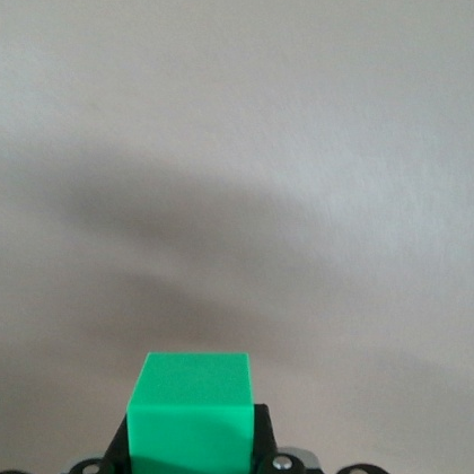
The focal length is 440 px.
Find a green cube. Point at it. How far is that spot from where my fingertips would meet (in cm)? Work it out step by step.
Where the fingertips would meet: at (197, 428), depth ≈ 16.4 cm
Green cube: at (190, 414), depth ≈ 11.5 cm
Forward = object depth - fingertip depth = 11.5 - 16.4 = -4.9 cm
Right of the fingertips ≈ 0.1 cm
Down from the fingertips ≈ -2.1 cm
Total distance = √(forward² + right² + down²) = √((-4.9)² + 0.1² + (-2.1)²) = 5.3 cm
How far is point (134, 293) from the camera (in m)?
0.278
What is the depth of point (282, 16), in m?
0.241
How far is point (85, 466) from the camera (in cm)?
11.6
